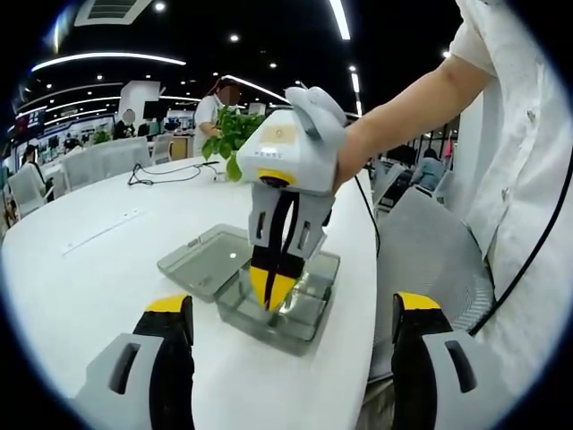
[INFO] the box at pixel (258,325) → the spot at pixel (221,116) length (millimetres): 753
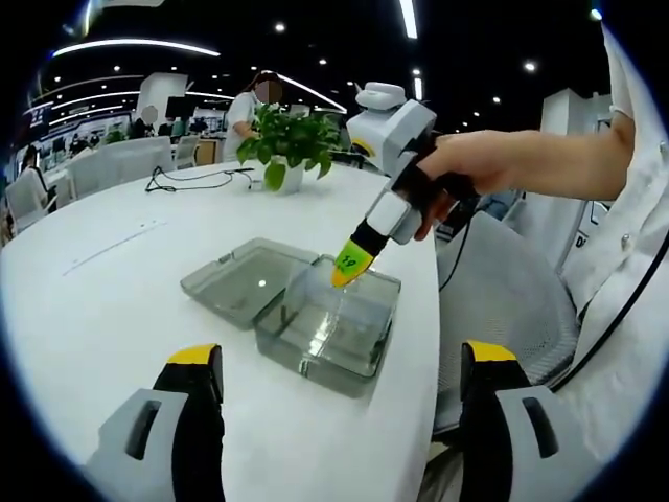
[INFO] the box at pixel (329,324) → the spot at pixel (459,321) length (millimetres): 197
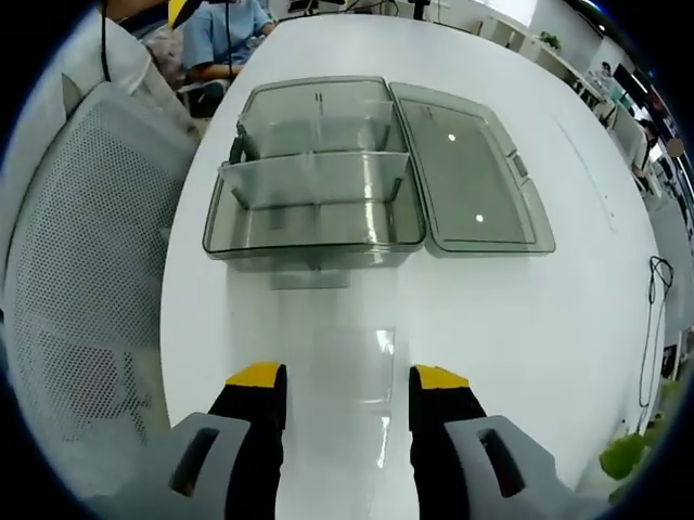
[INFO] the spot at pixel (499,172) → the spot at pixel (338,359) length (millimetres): 189
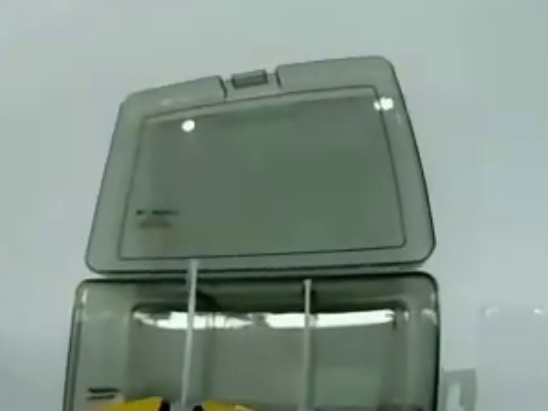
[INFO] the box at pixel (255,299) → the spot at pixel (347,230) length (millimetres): 59
